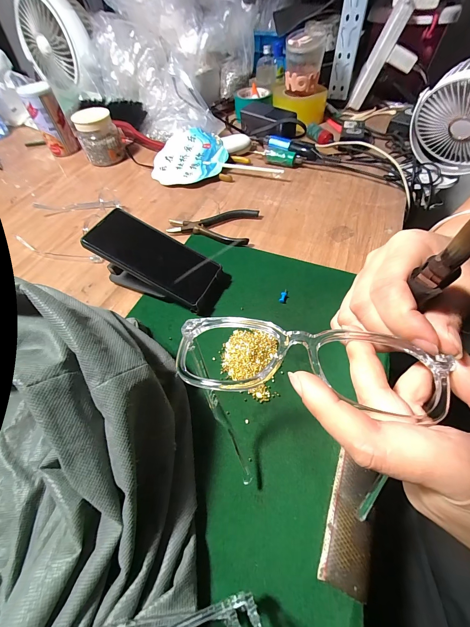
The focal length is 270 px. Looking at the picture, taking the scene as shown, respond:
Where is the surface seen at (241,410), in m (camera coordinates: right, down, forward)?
(0.007, 0.098, 0.271)

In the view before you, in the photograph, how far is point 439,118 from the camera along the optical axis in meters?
0.424

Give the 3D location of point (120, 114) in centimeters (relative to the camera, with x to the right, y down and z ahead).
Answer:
(-28.5, -49.3, 66.2)

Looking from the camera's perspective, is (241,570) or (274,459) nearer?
(241,570)

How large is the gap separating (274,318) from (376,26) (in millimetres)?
810

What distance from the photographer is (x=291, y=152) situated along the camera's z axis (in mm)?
518

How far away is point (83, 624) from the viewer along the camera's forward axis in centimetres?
16.2

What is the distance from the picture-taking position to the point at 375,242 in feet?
1.304

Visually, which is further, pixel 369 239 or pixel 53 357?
pixel 369 239

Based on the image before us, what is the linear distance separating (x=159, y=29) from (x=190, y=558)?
95.2cm

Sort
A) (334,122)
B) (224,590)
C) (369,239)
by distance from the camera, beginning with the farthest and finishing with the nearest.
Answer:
1. (334,122)
2. (369,239)
3. (224,590)

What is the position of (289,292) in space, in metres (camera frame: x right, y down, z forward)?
(0.071, -0.028, 0.351)

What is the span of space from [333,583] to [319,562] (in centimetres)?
1.4

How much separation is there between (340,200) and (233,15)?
572 mm

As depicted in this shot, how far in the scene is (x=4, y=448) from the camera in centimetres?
25.0

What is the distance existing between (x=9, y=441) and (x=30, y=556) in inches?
3.90

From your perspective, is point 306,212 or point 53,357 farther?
point 306,212

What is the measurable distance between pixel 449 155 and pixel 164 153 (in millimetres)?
536

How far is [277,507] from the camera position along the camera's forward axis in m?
0.224

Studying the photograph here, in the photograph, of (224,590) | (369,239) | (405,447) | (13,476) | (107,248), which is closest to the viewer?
(405,447)

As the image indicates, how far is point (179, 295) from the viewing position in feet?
1.070

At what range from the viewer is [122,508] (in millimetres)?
179

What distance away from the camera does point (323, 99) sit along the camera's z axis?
0.634 metres
